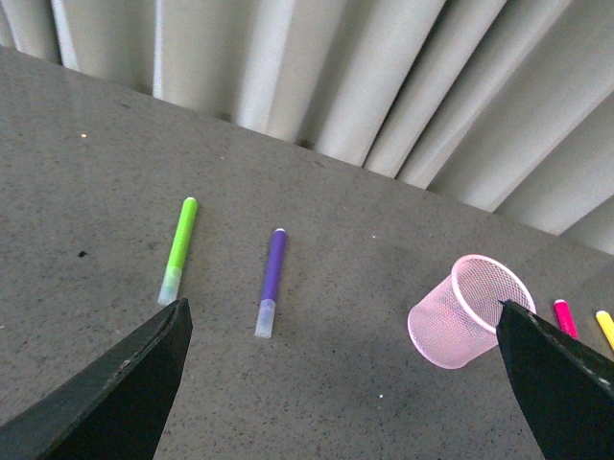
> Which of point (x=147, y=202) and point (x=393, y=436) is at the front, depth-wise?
Point (x=393, y=436)
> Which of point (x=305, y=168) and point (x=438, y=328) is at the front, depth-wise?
Point (x=438, y=328)
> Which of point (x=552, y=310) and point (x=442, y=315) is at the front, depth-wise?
Point (x=442, y=315)
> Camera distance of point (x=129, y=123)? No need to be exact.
~50 cm
